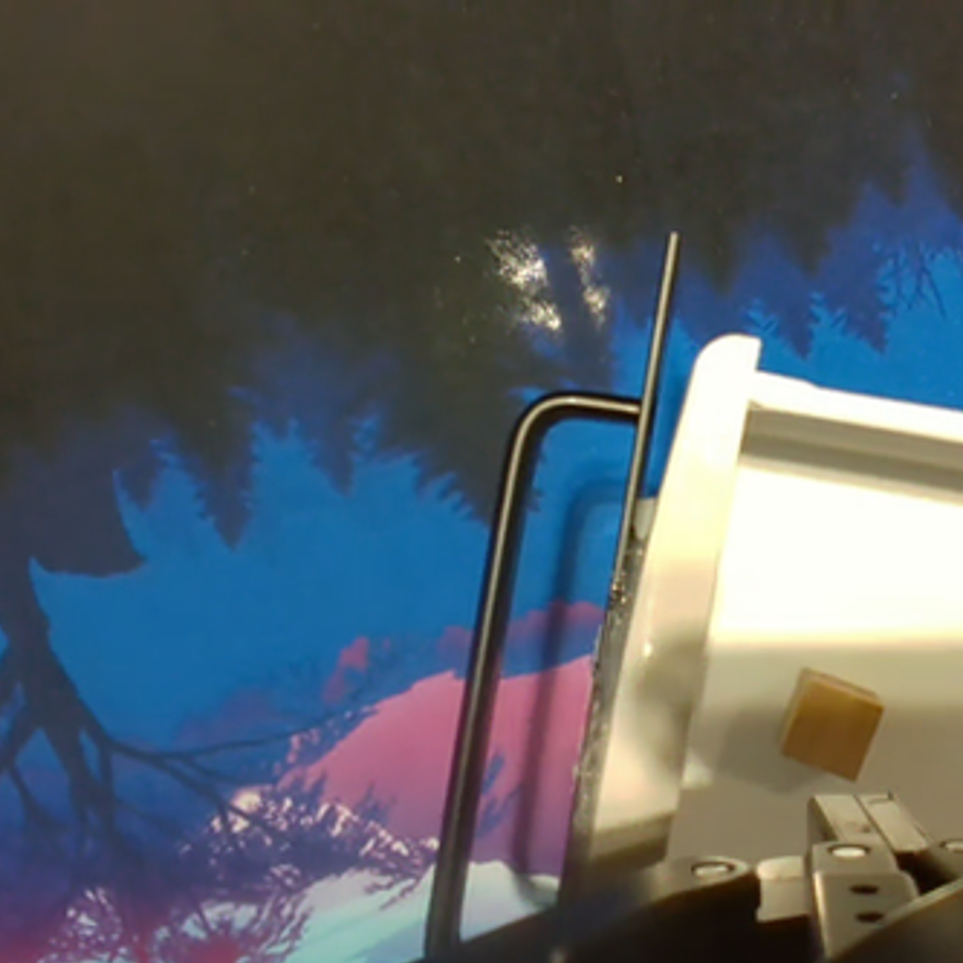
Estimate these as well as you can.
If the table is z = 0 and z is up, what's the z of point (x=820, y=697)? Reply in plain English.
Relative to the table, the height of point (x=820, y=697) is 11.9 centimetres.
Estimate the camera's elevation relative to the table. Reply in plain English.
The camera is 42.7 centimetres above the table.
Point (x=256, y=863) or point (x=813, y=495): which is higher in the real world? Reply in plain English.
The one that's higher is point (x=813, y=495).
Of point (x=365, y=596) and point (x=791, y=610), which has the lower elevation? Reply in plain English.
Of point (x=365, y=596) and point (x=791, y=610), point (x=365, y=596) is lower.
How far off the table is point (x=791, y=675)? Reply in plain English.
Measured up from the table, point (x=791, y=675) is at 10.7 centimetres.
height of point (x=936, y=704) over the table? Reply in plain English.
Point (x=936, y=704) is 10.7 centimetres above the table.
